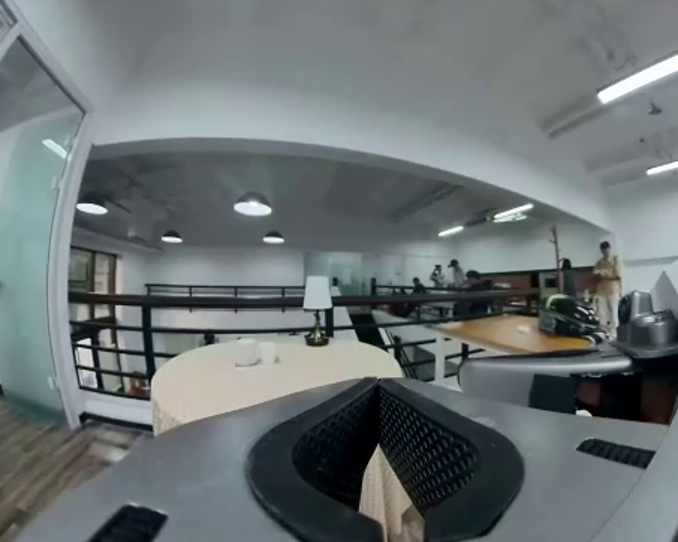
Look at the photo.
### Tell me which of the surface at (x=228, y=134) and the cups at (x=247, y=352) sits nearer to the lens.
The cups at (x=247, y=352)

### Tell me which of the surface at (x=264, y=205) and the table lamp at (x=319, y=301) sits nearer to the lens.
The table lamp at (x=319, y=301)

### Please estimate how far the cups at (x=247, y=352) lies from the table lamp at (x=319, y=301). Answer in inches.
18.3 in

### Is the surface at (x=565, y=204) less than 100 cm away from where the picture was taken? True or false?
False

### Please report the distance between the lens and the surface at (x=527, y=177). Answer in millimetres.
2137 mm

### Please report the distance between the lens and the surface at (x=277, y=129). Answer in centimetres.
154.3 cm

